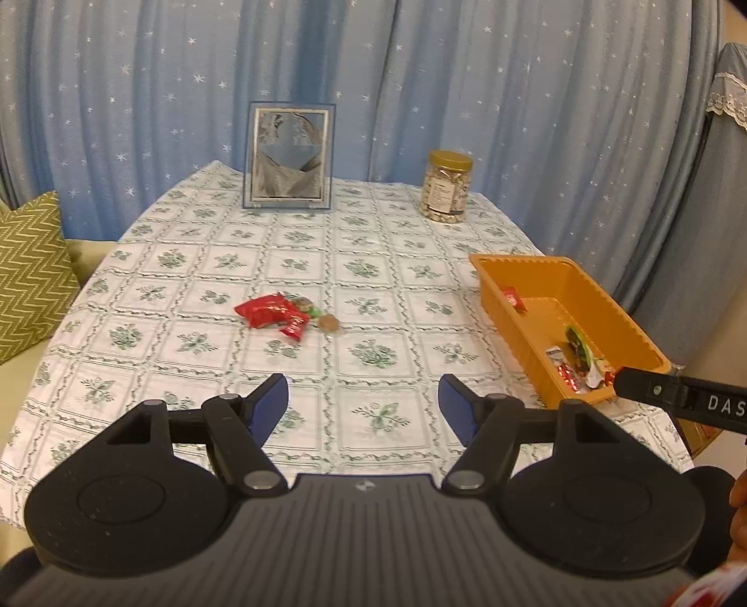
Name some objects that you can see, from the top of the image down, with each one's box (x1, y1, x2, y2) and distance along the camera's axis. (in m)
blue star curtain: [0, 0, 718, 297], 0.816 m
silver picture frame: [242, 101, 335, 210], 0.629 m
plastic jar with lid: [419, 150, 473, 223], 0.681 m
orange plastic bin: [470, 254, 671, 409], 0.528 m
red candy packet: [502, 287, 527, 312], 0.481 m
red candy packet: [234, 293, 310, 341], 0.389 m
brown round candy: [317, 314, 340, 333], 0.409 m
green snack packet: [565, 325, 594, 373], 0.382 m

